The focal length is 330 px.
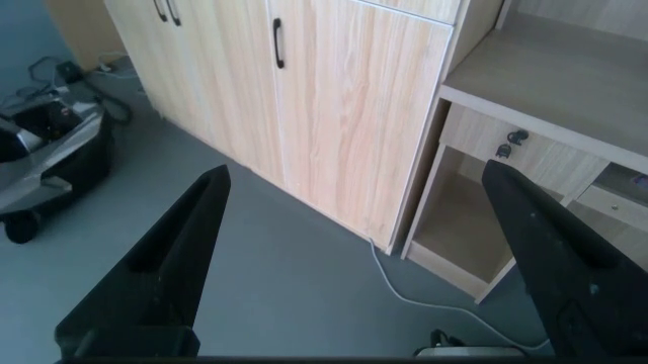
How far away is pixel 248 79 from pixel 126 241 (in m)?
0.66

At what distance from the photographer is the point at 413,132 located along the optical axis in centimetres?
71.1

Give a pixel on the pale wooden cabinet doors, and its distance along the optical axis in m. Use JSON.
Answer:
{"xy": [344, 91], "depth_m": 0.745}

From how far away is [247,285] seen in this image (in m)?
1.01

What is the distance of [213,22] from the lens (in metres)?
0.85

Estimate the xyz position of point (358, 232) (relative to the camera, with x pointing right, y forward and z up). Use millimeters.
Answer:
(116, 1059, -136)

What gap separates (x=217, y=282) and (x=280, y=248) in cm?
22.0

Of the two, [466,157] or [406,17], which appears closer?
[406,17]

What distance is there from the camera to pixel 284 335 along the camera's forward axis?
3.023ft

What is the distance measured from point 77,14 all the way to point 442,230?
1788mm

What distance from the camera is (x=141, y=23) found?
1046 millimetres

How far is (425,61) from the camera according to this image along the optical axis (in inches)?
23.60

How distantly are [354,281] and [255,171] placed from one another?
0.53 metres

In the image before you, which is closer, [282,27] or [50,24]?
[282,27]

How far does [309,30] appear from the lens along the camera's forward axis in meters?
0.70

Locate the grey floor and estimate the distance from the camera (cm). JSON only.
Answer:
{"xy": [253, 273], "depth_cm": 103.2}

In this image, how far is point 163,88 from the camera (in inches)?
48.40

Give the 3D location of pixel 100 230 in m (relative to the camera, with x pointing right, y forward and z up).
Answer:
(-0.740, 1.104, -0.135)

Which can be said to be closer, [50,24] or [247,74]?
[247,74]
